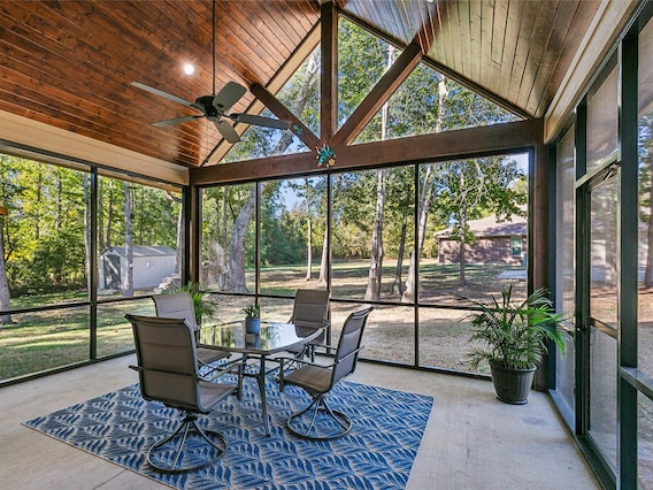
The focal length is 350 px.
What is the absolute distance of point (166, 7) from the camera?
392cm

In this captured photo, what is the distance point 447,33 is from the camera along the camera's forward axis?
12.9 ft

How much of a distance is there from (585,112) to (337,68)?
350 centimetres

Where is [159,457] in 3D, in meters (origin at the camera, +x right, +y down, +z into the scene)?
(-1.26, 1.60, 2.62)

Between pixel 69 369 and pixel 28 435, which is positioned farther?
pixel 69 369

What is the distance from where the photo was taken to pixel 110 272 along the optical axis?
537cm

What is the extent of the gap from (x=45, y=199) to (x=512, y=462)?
6482mm

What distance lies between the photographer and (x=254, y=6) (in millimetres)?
4490

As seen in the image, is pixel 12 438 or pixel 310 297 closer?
pixel 12 438

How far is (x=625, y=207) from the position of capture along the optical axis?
2.03m

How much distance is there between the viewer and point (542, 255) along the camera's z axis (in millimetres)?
4112

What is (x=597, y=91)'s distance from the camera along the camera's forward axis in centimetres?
269

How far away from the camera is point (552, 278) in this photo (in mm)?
4061

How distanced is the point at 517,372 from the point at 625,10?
3060 millimetres

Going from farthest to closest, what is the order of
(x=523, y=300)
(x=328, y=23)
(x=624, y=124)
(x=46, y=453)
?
(x=328, y=23) → (x=523, y=300) → (x=46, y=453) → (x=624, y=124)

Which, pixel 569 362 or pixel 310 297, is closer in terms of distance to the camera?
pixel 569 362

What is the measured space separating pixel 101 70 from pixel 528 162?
5.22m

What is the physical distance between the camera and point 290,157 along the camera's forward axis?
18.0 feet

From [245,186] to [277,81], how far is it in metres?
1.93

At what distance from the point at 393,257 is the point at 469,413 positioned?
3.52 meters

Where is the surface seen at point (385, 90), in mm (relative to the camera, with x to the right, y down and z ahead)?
(805, -2120, 4873)

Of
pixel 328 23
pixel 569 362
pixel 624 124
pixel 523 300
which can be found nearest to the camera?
pixel 624 124

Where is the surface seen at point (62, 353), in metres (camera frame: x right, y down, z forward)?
(-3.87, 1.59, 5.06)
